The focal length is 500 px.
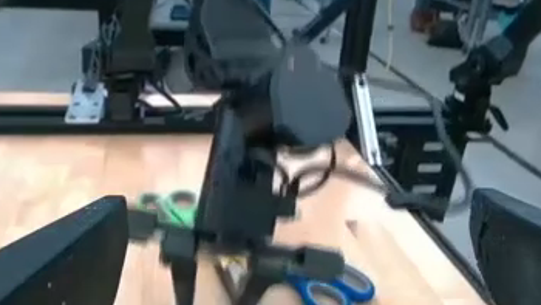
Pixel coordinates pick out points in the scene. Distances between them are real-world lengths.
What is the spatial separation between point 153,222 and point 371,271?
0.25 meters

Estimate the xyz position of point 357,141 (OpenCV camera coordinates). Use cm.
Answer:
(13.6, -1.8, 79.6)

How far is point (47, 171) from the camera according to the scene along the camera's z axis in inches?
24.97

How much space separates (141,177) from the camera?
64.8 centimetres

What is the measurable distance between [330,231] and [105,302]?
1.638ft

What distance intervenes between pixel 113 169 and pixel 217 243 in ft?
1.09

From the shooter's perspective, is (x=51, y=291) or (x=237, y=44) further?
(x=237, y=44)

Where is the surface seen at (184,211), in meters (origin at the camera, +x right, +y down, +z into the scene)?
(-0.099, 0.067, 0.578)

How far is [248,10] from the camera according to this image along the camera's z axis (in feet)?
1.42

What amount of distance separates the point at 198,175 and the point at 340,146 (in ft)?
0.81

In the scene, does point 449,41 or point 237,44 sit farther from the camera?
point 449,41

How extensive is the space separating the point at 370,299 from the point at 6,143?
0.53 m

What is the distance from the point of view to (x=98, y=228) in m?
0.09

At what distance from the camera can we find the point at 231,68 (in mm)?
394

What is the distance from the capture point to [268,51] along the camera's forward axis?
0.42m

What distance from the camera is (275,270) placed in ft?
1.24

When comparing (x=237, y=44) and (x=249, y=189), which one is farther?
(x=237, y=44)

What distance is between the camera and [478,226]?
10.6cm

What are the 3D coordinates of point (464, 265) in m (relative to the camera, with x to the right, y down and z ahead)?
(0.205, 0.119, 0.549)

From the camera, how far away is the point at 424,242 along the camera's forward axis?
579 mm

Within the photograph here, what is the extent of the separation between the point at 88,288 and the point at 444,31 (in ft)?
16.52

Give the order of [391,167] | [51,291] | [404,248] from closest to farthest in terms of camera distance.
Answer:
[51,291]
[404,248]
[391,167]

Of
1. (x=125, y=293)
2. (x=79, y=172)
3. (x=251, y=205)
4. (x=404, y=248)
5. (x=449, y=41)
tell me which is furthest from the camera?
(x=449, y=41)
